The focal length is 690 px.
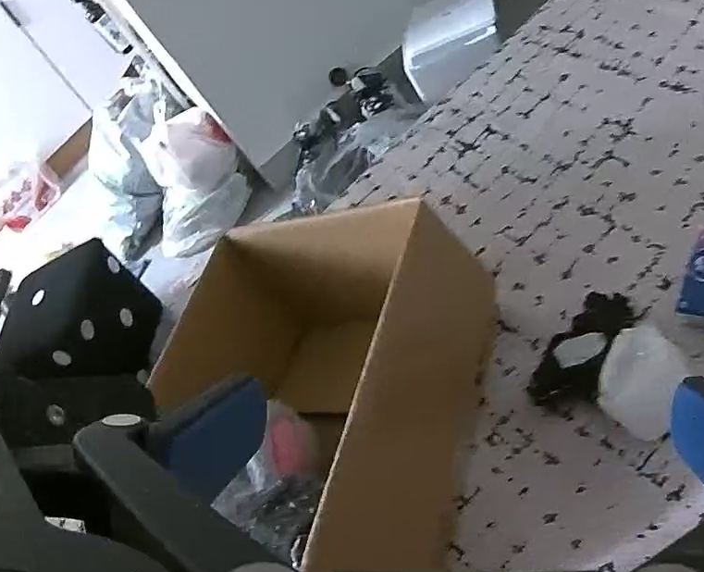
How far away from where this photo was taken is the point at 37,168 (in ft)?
7.50

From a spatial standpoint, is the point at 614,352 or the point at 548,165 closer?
the point at 614,352

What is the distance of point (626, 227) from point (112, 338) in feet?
3.69

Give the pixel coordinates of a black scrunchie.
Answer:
[577,347]

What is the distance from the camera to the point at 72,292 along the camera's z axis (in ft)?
4.16

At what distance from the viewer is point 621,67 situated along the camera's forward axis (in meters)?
0.45

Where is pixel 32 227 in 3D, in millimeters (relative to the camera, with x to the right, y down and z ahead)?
(-1145, -181, 2272)

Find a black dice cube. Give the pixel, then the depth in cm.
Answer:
[78, 315], 124.0 cm

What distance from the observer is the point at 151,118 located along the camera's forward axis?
153.0 cm

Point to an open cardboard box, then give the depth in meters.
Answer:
[438,319], 0.330 meters

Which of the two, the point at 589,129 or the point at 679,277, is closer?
the point at 679,277

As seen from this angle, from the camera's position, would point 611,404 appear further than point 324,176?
No

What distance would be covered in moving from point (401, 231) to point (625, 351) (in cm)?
13.4

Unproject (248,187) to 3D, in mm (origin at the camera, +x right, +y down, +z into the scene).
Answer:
(-232, -214, 1514)

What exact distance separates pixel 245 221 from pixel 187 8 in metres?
0.48

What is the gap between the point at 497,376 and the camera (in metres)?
0.37

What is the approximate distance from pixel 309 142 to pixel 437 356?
1074 mm

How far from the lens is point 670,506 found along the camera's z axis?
0.874 feet

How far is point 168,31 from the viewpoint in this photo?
127.6 centimetres

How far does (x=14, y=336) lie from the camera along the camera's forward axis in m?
1.30
